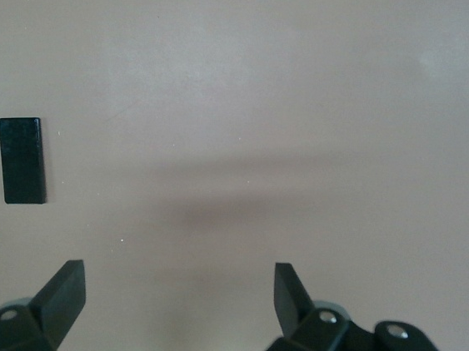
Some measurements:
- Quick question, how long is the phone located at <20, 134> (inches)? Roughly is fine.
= 6
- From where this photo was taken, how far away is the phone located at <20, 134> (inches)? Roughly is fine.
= 23
